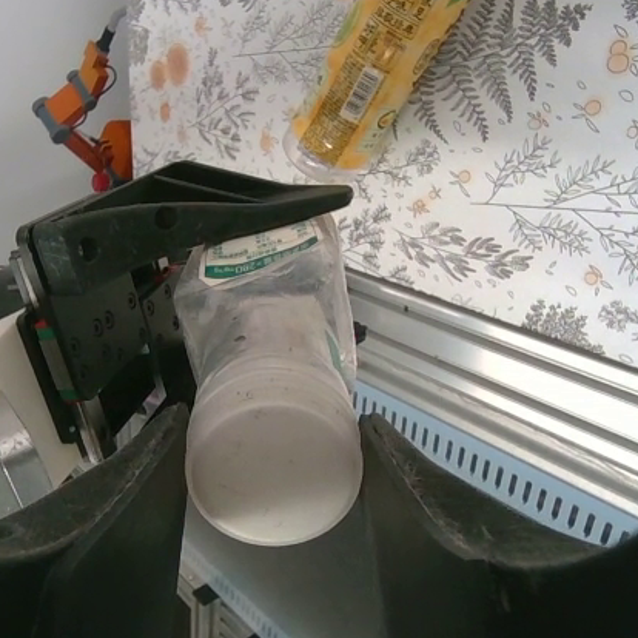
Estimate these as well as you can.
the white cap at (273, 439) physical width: 37 millimetres
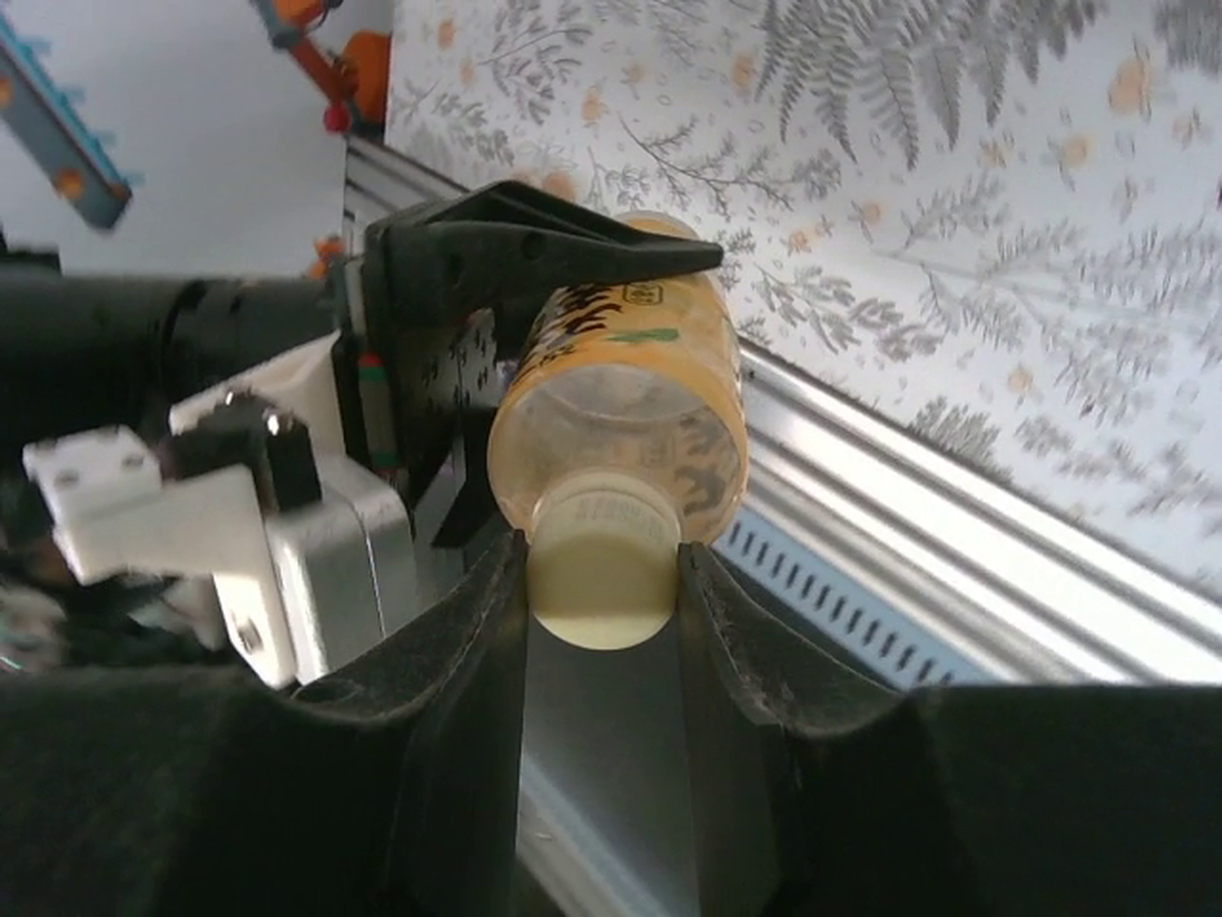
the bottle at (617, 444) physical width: 61 millimetres
